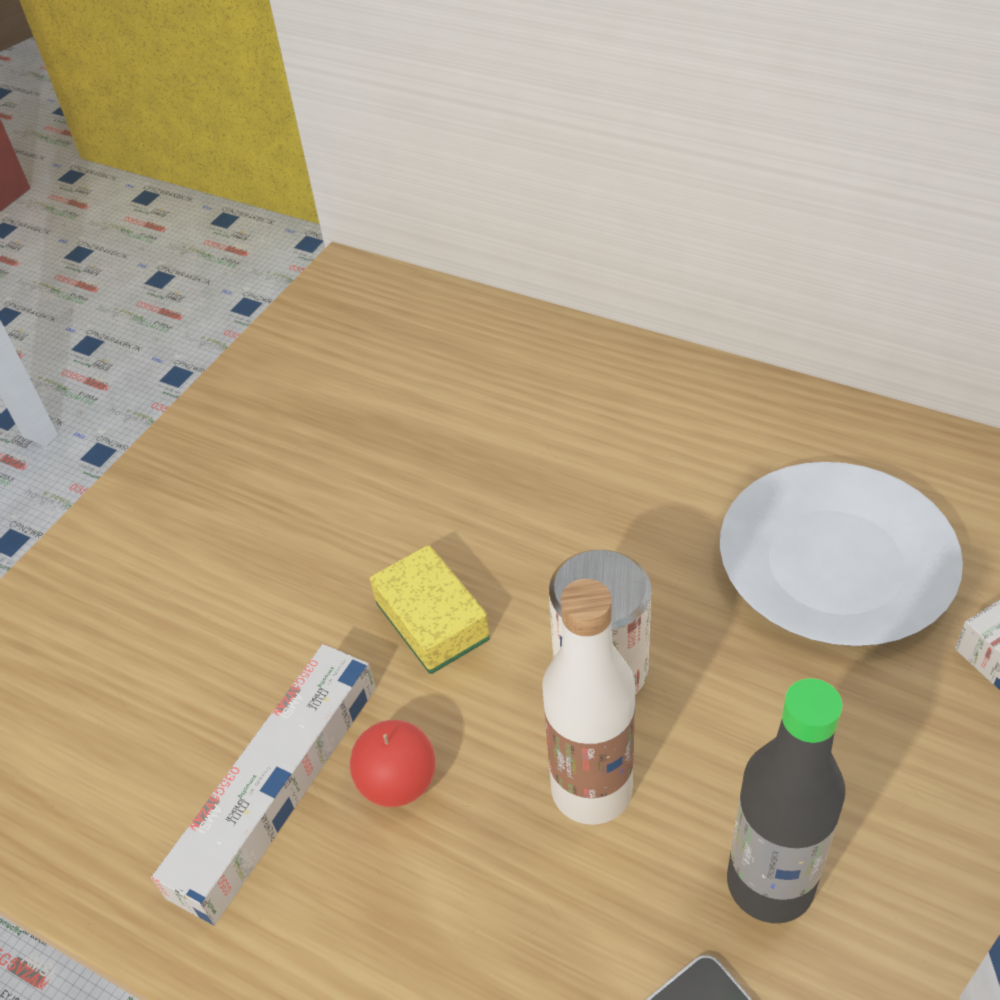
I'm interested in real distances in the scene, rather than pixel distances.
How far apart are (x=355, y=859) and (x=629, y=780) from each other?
0.204 metres

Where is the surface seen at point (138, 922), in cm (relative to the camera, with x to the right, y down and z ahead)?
(-25.3, 29.5, 82.0)

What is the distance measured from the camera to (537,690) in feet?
3.022

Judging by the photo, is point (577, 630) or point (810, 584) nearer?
point (577, 630)

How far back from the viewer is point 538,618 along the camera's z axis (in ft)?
3.172

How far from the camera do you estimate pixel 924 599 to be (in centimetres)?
93.5

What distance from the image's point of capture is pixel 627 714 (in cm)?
75.3

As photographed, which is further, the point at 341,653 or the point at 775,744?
the point at 341,653

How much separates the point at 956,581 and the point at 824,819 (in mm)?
330

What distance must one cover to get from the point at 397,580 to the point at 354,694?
0.105 meters

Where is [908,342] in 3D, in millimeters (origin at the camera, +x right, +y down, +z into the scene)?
(366, -141, 1052)

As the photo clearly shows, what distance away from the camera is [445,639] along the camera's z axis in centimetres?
91.7

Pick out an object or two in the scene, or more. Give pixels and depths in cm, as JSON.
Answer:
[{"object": "box", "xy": [264, 785], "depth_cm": 84.1}, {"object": "sponge", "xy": [430, 609], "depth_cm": 93.5}]

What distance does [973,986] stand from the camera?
2.359 ft

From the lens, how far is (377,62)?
1121mm

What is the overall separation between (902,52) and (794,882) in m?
0.601

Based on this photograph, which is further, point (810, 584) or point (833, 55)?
point (810, 584)

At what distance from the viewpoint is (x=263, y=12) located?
88.80 inches
